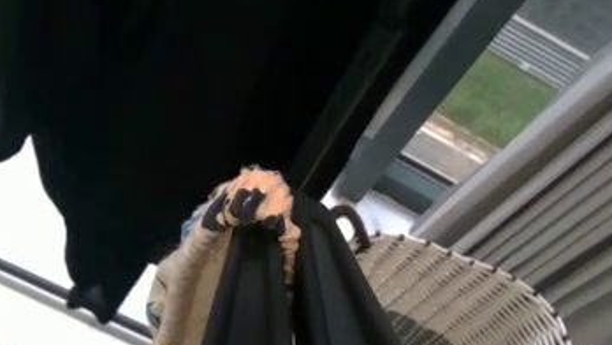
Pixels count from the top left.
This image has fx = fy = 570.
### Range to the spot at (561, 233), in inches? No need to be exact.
43

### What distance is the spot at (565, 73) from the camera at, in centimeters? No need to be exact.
112

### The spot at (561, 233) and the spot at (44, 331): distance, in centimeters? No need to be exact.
91

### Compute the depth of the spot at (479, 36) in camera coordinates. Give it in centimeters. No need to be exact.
102

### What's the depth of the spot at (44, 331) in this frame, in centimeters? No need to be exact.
84

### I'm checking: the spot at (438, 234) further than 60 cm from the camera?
Yes.

